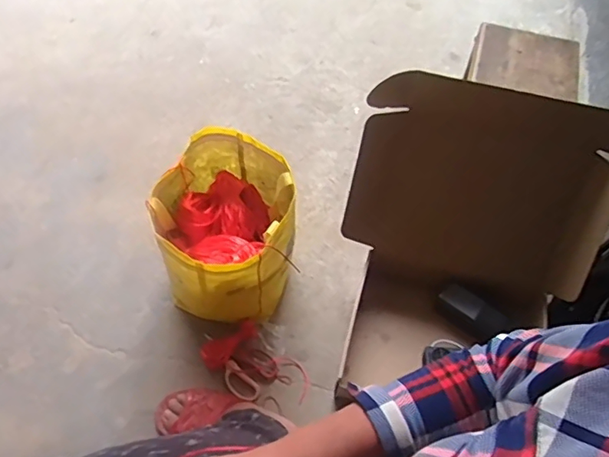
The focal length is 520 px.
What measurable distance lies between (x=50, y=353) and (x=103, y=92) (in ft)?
2.10

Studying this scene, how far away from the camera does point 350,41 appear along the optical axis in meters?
1.39

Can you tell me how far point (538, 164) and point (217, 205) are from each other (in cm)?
55.3

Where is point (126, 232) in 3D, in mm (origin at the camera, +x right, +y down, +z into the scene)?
(-355, 8, 1045)

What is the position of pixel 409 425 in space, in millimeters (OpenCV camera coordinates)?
(83, 155, 411)

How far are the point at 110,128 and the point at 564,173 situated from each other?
0.95m

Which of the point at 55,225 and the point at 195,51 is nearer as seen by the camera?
the point at 55,225

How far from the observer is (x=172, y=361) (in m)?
0.91

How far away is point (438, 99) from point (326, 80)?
1.702ft

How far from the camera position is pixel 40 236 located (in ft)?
3.36

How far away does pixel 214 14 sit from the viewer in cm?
140.8

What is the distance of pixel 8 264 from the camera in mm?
995

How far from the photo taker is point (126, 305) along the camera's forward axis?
3.154 feet

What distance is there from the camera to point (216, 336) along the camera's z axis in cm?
93.9

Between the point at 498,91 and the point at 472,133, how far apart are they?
3.81 inches

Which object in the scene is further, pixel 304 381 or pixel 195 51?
pixel 195 51

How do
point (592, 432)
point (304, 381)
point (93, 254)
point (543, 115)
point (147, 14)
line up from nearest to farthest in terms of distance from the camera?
point (592, 432) < point (543, 115) < point (304, 381) < point (93, 254) < point (147, 14)

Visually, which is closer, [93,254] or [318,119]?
[93,254]

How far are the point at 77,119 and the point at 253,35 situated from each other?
49.3 cm

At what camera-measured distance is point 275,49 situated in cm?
136.3

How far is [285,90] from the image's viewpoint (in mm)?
1295

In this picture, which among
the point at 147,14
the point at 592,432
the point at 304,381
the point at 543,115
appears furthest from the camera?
the point at 147,14

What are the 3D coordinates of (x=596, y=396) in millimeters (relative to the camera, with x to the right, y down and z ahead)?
(149, 85, 266)
